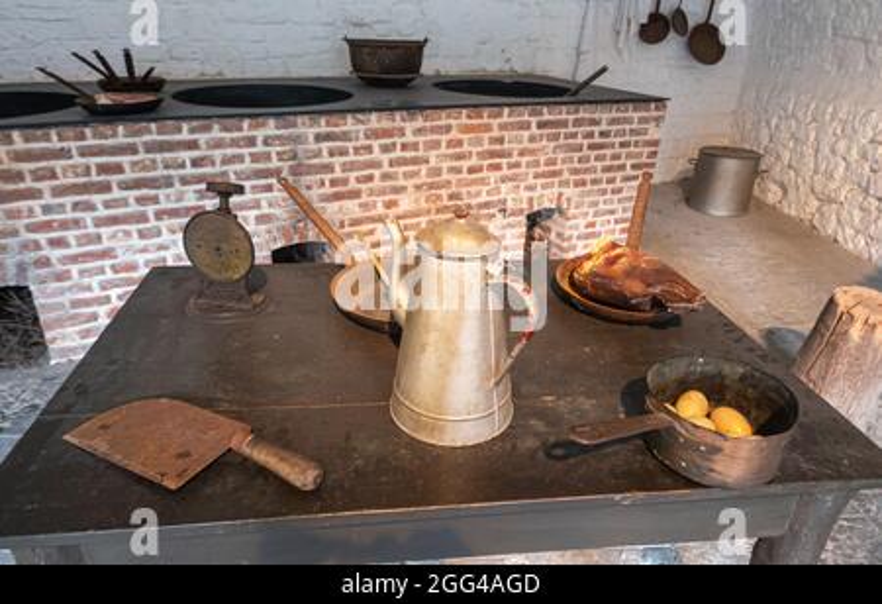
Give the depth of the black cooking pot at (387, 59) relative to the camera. It's roughly 293.0 cm from the lens.
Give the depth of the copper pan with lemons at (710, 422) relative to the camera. It's roughly 114.8 cm from the lens.
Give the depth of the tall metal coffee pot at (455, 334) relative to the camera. It's roughly 110.8 cm from the lens.
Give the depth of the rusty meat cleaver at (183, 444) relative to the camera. It's roughly 114.5 cm from the lens.
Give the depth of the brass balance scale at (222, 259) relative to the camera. It's roughly 151.5 cm from the lens.
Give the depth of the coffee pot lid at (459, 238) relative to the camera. It's roughly 108.5 cm from the lens.
